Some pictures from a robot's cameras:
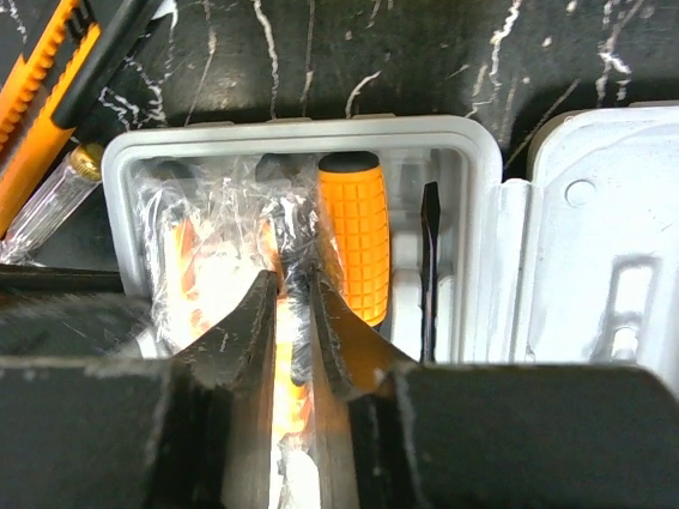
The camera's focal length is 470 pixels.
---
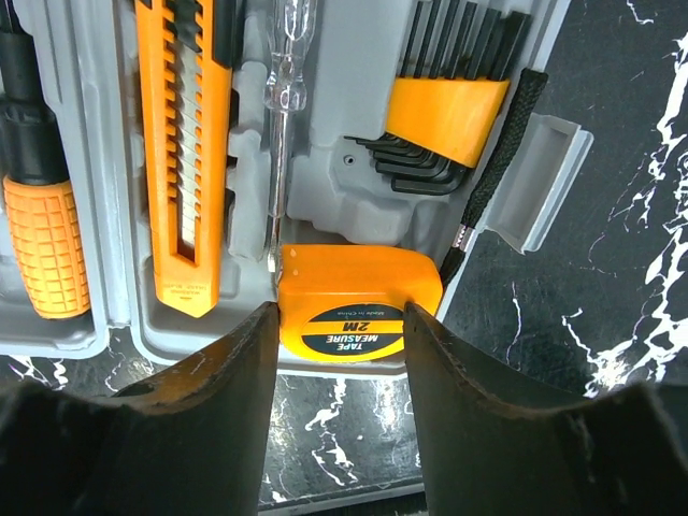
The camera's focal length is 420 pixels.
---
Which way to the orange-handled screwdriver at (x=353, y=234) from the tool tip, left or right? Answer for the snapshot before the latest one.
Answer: right
